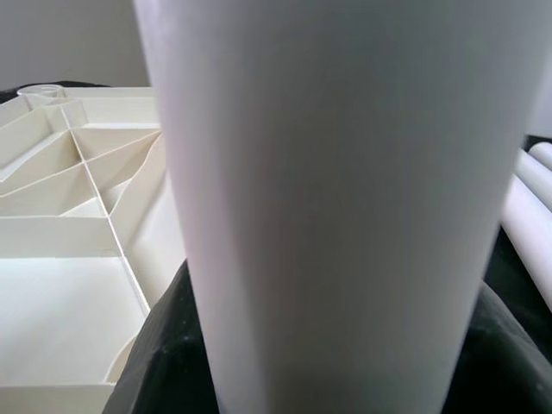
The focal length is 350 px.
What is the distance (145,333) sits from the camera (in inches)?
2.50

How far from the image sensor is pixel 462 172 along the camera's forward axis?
0.049 meters

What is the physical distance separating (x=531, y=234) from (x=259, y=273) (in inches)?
9.37

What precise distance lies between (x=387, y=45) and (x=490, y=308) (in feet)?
0.166

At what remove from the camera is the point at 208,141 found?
0.166ft

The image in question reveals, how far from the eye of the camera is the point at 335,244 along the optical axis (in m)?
0.052

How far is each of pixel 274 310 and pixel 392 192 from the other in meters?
0.026

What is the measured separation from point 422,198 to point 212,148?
0.101ft

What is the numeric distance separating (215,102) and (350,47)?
0.75 inches

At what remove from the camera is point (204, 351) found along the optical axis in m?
0.061

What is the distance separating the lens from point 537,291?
20.0 cm

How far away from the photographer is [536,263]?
20.5cm

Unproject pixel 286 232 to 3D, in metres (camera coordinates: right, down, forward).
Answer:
(0.001, 0.005, 0.052)

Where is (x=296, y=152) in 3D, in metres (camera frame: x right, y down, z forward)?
(0.003, -0.007, 0.048)

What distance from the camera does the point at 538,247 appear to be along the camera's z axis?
0.705 ft

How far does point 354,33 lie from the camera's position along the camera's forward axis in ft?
0.139

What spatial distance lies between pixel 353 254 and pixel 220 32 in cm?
3.6

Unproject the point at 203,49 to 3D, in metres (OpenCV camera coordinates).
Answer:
(-0.010, -0.020, 0.046)
